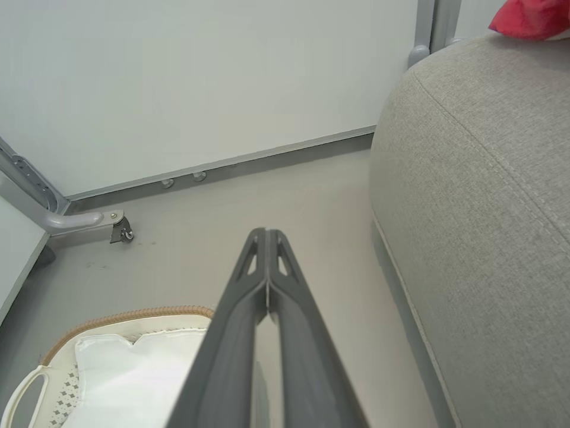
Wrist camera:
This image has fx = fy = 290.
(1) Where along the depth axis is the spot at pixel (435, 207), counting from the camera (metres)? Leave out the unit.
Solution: 0.282
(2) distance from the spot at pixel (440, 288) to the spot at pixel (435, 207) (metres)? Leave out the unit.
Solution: 0.076
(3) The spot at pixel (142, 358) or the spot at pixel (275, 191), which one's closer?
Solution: spot at pixel (142, 358)
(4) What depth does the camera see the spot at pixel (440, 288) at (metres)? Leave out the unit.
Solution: 0.287
